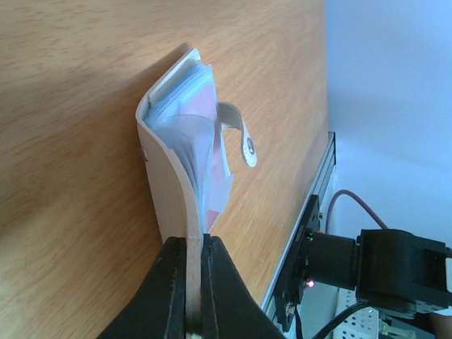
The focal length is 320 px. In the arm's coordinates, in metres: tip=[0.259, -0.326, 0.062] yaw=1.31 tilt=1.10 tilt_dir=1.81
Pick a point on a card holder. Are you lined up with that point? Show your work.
Card holder: at (176, 199)
Spot straight below the gripper: (77, 227)
Error right in the picture ≈ 0.008 m
Error up in the picture ≈ 0.014 m
Picture right, in the arm's axes = (cos(yaw), sin(yaw)) = (cos(1.31), sin(1.31)) = (0.258, 0.966)
Picture up, in the arm's axes = (-sin(yaw), cos(yaw)) = (-0.966, 0.258)
Move = error right · picture right + error up · picture up = 0.008 · (0.258, 0.966) + 0.014 · (-0.966, 0.258) = (-0.011, 0.011) m
Goal = tip + move = (0.259, -0.326) + (-0.011, 0.011) = (0.248, -0.315) m
Length of the move = √((-0.011)² + 0.011²) = 0.016 m
Lined up (within 0.02 m)? 0.016 < 0.02, so yes
